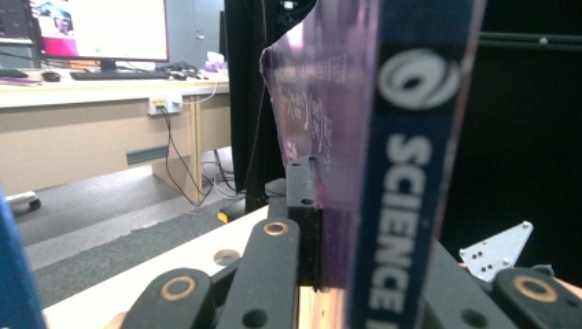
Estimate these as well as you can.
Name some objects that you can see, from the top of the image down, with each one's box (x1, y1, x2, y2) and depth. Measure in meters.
1. computer monitor: [25, 0, 169, 70], 1.538 m
2. black curtain: [225, 0, 314, 212], 1.460 m
3. black keyboard: [0, 69, 29, 78], 1.265 m
4. black keyboard: [70, 71, 169, 81], 1.396 m
5. black computer mouse: [41, 71, 60, 82], 1.281 m
6. white power outlet box: [147, 93, 183, 115], 1.483 m

